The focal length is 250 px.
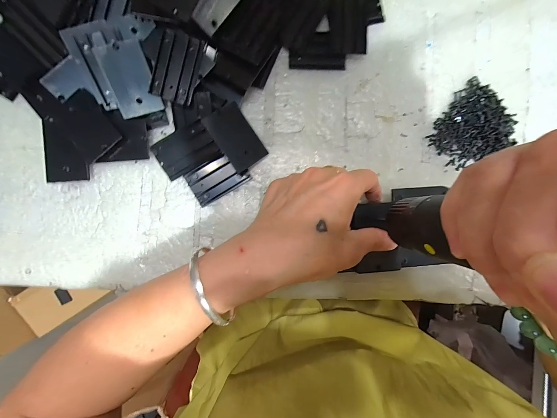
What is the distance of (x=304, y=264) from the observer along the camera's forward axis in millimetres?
155

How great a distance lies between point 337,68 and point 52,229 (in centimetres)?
30.5

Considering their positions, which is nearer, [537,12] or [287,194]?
[287,194]

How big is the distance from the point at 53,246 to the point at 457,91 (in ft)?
1.340

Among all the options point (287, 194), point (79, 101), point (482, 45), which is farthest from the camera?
point (482, 45)

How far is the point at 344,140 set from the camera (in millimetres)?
244

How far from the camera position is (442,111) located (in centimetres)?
24.7

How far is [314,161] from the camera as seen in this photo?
0.790 ft

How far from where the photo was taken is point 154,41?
206mm

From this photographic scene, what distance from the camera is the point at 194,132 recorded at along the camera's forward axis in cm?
21.9

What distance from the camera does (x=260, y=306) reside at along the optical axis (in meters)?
0.334

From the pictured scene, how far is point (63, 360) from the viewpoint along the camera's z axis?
165 millimetres

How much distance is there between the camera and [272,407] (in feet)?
0.541

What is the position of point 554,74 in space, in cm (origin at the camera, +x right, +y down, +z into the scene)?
(27.4, -13.4, 24.9)

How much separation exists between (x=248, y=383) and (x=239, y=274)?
0.360 ft

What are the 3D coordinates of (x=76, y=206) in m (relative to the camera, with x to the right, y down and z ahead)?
(-0.184, -0.002, 0.228)

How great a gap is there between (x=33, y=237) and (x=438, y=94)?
1.332 feet

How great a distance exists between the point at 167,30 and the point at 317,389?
0.981ft

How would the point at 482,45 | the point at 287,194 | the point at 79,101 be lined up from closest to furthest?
1. the point at 287,194
2. the point at 79,101
3. the point at 482,45

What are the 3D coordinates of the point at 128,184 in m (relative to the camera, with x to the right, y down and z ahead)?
(-0.140, -0.023, 0.234)

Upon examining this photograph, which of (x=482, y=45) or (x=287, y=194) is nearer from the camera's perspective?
(x=287, y=194)

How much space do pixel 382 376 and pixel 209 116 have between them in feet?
0.817

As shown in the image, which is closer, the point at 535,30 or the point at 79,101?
the point at 79,101
